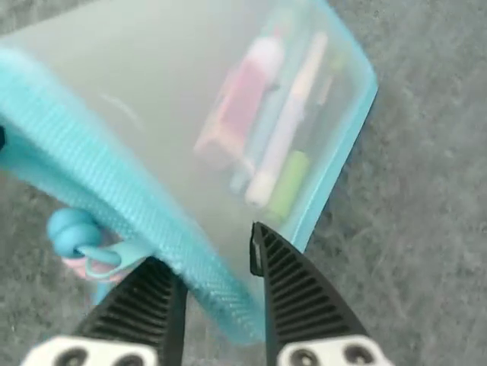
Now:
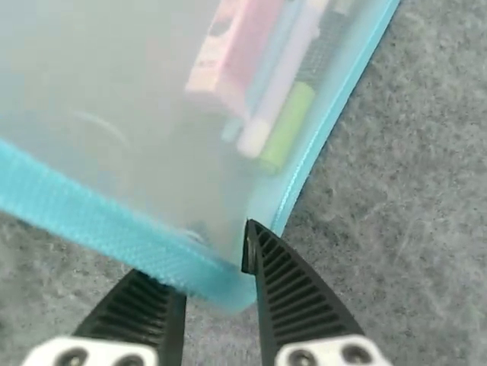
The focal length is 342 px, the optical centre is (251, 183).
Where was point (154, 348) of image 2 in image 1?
on the gripper
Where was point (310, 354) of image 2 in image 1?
on the gripper
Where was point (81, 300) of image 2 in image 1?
hidden
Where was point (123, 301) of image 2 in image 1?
on the gripper
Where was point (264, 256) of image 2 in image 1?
on the gripper
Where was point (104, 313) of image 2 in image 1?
on the gripper
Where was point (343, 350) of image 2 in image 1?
on the gripper
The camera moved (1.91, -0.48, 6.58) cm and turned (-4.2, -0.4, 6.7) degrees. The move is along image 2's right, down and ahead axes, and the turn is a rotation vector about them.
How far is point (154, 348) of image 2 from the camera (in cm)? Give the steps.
Match in image 1: it moves with the camera, so can't triangulate
Depth by eye: about 7.7 cm
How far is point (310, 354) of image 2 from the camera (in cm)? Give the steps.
Match in image 1: it moves with the camera, so can't triangulate
Depth by eye: about 7.4 cm
